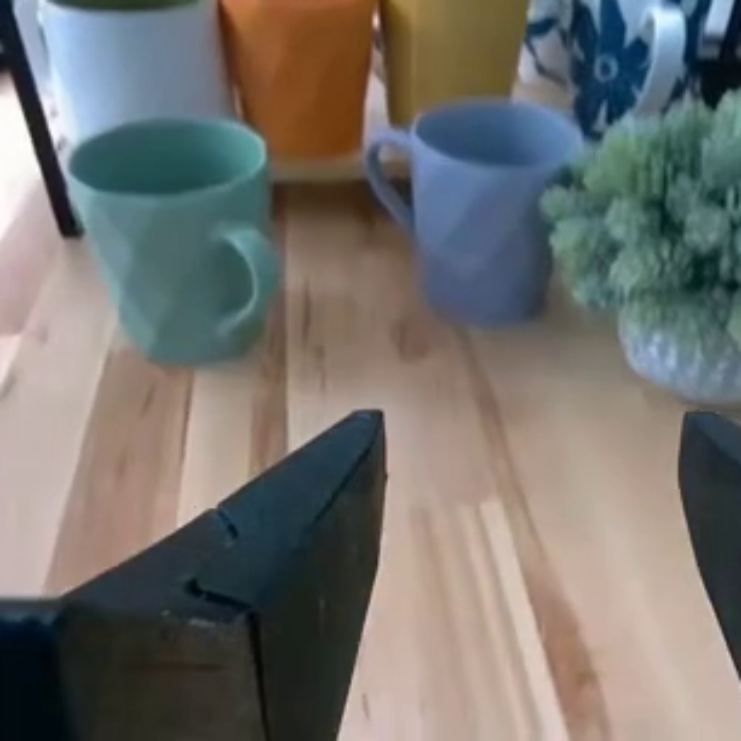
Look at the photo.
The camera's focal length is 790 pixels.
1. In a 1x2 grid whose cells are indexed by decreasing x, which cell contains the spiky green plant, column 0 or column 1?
Column 0
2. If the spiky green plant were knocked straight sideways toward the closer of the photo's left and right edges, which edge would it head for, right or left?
Right
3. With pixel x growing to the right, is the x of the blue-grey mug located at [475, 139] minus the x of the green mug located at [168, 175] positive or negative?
Positive
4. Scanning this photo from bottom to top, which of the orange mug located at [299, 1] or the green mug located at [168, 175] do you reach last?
The orange mug
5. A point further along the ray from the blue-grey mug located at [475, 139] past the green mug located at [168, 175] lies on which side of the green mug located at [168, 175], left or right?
Left
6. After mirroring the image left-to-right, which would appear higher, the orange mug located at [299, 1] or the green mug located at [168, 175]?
The orange mug
